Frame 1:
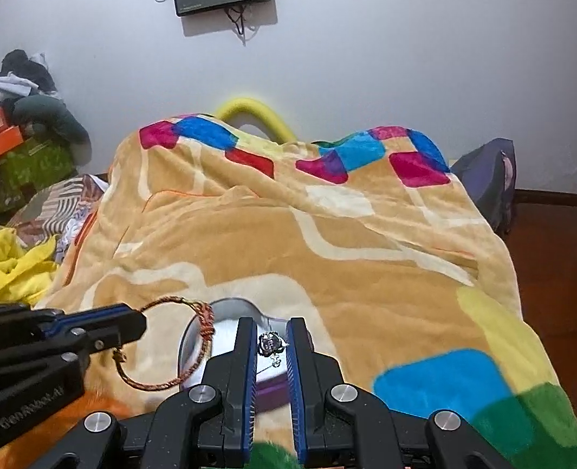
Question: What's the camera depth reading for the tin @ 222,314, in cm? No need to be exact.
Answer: Maybe 27 cm.

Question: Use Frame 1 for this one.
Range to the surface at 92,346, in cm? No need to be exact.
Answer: Estimated at 13 cm.

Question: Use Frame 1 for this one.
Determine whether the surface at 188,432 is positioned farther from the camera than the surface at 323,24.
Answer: no

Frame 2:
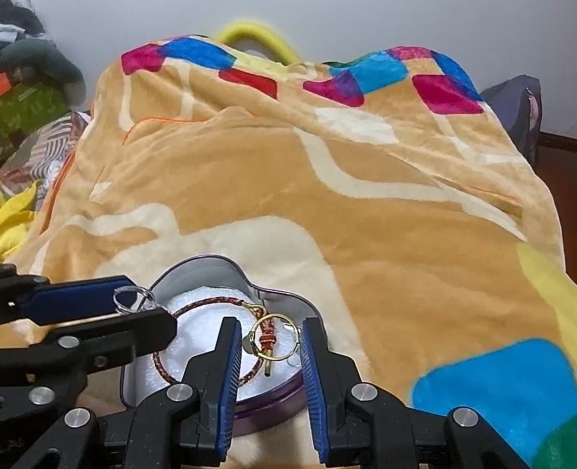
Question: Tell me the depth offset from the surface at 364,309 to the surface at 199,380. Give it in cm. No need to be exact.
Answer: Something like -10 cm.

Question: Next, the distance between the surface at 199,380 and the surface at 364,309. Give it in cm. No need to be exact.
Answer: About 12 cm apart.

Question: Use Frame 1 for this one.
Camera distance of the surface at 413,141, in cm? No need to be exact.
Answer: Approximately 69 cm.

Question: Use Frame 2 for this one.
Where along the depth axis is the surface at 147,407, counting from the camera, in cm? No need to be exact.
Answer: Approximately 7 cm.

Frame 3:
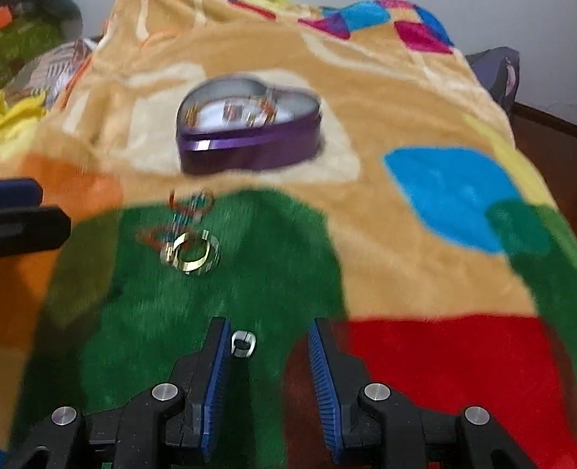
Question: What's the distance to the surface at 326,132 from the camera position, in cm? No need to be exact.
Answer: Looks like 24 cm.

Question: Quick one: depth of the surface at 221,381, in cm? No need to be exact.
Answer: Its depth is about 9 cm.

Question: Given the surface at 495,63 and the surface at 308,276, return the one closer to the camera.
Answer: Should be the surface at 308,276.

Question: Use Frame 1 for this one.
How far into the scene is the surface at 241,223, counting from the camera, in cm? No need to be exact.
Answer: I'd say 38 cm.

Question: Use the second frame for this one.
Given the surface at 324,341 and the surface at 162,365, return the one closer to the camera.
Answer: The surface at 324,341, I think.

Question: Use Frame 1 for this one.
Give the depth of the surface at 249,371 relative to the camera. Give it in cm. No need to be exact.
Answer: Depth: 9 cm.

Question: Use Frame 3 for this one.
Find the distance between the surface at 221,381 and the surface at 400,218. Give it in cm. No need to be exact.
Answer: Roughly 13 cm in a straight line.

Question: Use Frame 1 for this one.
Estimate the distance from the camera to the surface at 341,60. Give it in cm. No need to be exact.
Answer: 126 cm.

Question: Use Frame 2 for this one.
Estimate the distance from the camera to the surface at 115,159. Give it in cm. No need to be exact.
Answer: Around 44 cm.

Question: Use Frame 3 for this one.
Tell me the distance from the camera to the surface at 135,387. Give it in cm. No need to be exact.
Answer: Somewhere near 12 cm.

